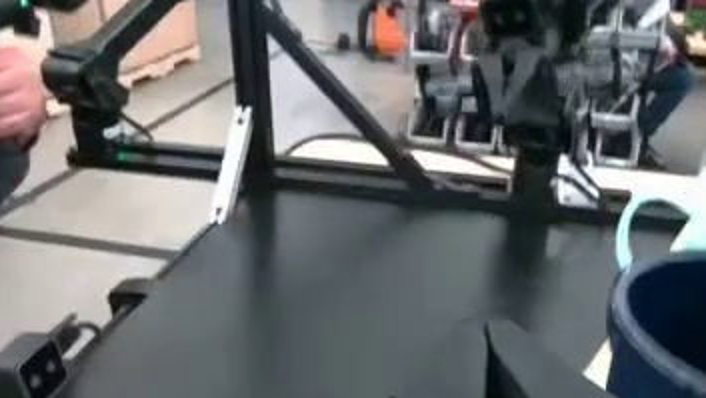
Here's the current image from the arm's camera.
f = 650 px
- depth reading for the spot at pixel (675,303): 9.6 inches
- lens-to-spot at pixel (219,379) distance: 20.9 inches
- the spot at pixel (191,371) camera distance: 21.4 inches
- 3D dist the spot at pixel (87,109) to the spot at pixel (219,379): 20.0 inches
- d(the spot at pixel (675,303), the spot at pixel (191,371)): 16.2 inches
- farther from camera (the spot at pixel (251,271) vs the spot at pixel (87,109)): The spot at pixel (87,109)
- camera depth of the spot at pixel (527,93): 21.8 inches
